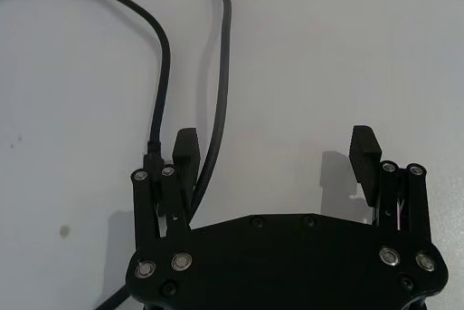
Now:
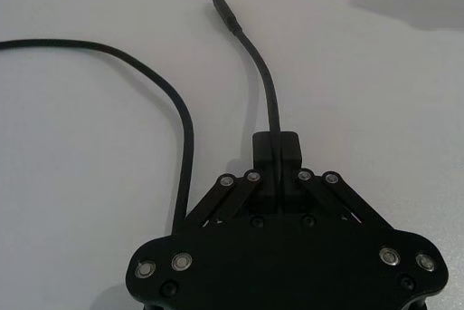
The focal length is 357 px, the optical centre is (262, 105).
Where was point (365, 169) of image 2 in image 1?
[313, 75]
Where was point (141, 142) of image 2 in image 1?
[129, 64]
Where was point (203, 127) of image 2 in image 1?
[180, 50]
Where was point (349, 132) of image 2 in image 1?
[302, 48]
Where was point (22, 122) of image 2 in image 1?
[30, 53]
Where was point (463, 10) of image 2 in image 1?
out of view
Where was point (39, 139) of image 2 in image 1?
[45, 65]
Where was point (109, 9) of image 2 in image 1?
out of view
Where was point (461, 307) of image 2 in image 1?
hidden
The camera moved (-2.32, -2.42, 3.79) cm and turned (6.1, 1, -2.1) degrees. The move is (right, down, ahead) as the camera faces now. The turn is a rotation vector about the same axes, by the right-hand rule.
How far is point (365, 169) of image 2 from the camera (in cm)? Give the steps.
Same point in image 1: (313, 75)
Lens distortion: small
Without the rotation = (313, 75) rotated by (-6.1, -1, 2.1) degrees = (307, 115)
Disparity in x = 307 - 365 = -58 px
Pixels from centre = 307 - 262 = 45 px
Depth = (focal length × move right - pixels from centre × move ahead) / disparity = (357 × (-2.32) - 45 × 3.79) / (-58) = (-828.24 - 170.55) / (-58) = -998.79 / (-58) = 17.2 cm
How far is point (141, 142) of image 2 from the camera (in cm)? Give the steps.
Same point in image 1: (129, 64)
Lens distortion: small
Without the rotation = (129, 64) rotated by (-6.1, -1, 2.1) degrees = (124, 97)
Disparity in y = 97 - 142 = -45 px
Pixels from centre = 97 - 105 = -8 px
Depth = (focal length × move down - pixels from centre × move ahead) / disparity = (357 × (-2.42) - (-8) × 3.79) / (-45) = (-863.94 - (-30.32)) / (-45) = -833.62 / (-45) = 18.5 cm
